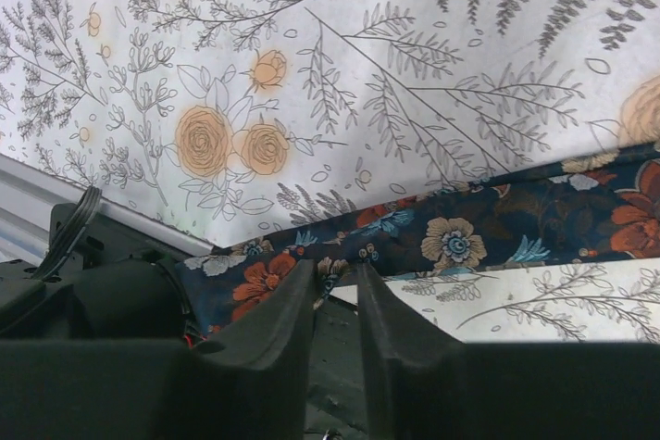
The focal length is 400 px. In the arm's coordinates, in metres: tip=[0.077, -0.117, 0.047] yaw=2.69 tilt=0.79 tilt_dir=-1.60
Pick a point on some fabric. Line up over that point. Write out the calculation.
Fabric: at (636, 203)
Going straight down, the gripper lands at: (363, 254)
Error right in the image ≈ 0.101 m
Error up in the image ≈ 0.027 m
Image right, in the arm's axes = (cos(yaw), sin(yaw)) = (cos(2.69), sin(2.69)) = (-0.900, 0.436)
Image up, in the arm's axes = (-sin(yaw), cos(yaw)) = (-0.436, -0.900)
Move = error right × image right + error up × image up = 0.101 × (-0.900, 0.436) + 0.027 × (-0.436, -0.900) = (-0.103, 0.020) m
Target = tip + move = (0.077, -0.117) + (-0.103, 0.020) = (-0.026, -0.097) m
Distance to move = √((-0.103)² + 0.020²) = 0.105 m
Lined up to begin with (within 0.02 m)? 0.105 ≥ 0.02, so no
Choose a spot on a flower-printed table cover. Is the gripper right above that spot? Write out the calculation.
Flower-printed table cover: at (205, 104)
Going straight down, the gripper lands at: (363, 254)
Error right in the image ≈ -0.099 m
Error up in the image ≈ 0.071 m
Image right, in the arm's axes = (cos(yaw), sin(yaw)) = (cos(2.69), sin(2.69)) = (-0.900, 0.436)
Image up, in the arm's axes = (-sin(yaw), cos(yaw)) = (-0.436, -0.900)
Move = error right × image right + error up × image up = -0.099 × (-0.900, 0.436) + 0.071 × (-0.436, -0.900) = (0.058, -0.107) m
Target = tip + move = (0.077, -0.117) + (0.058, -0.107) = (0.135, -0.224) m
Distance to move = √(0.058² + (-0.107)²) = 0.122 m
Lined up (within 0.02 m)? 0.122 ≥ 0.02, so no
